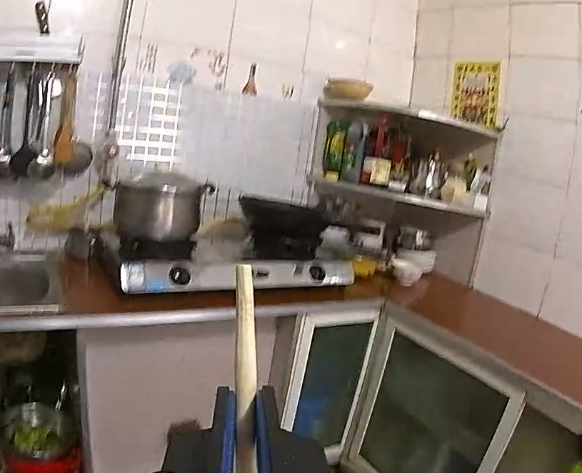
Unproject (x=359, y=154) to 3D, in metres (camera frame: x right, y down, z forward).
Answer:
(0.274, -0.327, 1.723)

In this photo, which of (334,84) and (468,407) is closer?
(468,407)

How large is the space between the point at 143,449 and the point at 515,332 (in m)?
1.184

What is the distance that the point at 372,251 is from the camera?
1.672 m

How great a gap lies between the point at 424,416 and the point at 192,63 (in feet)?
4.590

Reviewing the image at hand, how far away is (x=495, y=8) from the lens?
160.4 cm

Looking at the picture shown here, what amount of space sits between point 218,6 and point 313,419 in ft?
4.887

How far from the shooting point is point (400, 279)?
162.4 centimetres

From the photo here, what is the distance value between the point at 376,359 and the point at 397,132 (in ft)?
3.050

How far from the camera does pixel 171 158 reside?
149.1 centimetres

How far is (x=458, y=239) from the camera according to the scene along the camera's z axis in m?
1.787

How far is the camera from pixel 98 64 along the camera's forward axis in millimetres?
1276

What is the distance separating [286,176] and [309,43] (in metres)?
0.565

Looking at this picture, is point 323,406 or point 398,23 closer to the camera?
point 323,406

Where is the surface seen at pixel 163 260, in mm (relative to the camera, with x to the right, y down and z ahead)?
(-319, 57, 1077)

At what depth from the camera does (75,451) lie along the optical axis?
3.328ft

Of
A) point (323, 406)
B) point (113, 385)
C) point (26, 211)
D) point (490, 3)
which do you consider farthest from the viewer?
point (490, 3)

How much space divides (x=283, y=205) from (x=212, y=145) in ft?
1.284

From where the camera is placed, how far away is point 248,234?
5.057ft

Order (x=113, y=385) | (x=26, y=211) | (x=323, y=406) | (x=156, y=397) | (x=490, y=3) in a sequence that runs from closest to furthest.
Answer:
(x=113, y=385) < (x=156, y=397) < (x=26, y=211) < (x=323, y=406) < (x=490, y=3)

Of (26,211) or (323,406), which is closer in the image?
(26,211)

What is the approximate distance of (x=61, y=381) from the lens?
124.6 cm

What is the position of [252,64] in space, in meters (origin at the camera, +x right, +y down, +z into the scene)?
(-0.132, -0.656, 1.586)
